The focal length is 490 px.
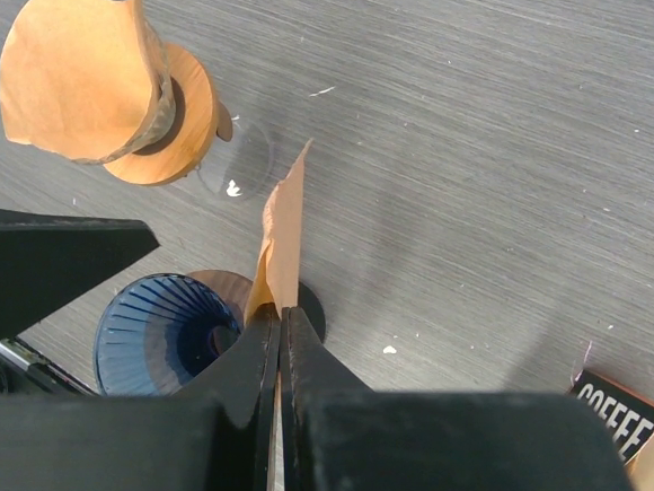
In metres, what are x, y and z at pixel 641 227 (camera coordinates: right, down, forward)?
(0.241, -0.014, 0.393)

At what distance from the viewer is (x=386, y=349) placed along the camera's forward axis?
16.89 inches

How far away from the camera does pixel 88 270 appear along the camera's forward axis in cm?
18.2

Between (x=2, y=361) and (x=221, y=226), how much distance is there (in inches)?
11.74

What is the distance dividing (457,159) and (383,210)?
74mm

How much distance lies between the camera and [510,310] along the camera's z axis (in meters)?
0.409

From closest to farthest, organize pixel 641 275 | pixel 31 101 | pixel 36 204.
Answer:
pixel 31 101, pixel 641 275, pixel 36 204

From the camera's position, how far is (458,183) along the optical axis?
1.394 ft

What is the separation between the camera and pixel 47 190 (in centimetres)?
52.0

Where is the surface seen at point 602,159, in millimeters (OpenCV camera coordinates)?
(217, -67, 402)

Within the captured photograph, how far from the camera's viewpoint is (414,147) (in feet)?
1.426

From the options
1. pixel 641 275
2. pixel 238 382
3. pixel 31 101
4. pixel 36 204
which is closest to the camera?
pixel 238 382

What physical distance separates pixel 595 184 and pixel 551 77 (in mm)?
94

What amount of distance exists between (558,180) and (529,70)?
3.71 inches

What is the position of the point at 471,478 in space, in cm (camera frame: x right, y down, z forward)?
(0.9, 1.5, 3.1)

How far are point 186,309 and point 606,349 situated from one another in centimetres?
32.1

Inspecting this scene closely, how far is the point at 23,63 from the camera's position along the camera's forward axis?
0.910 feet

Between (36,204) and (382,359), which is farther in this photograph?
(36,204)

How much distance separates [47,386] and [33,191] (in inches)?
8.56

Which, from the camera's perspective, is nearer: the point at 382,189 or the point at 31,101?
the point at 31,101

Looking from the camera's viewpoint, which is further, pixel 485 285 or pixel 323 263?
pixel 323 263

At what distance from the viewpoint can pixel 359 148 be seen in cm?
44.6

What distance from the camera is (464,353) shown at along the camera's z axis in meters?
0.415
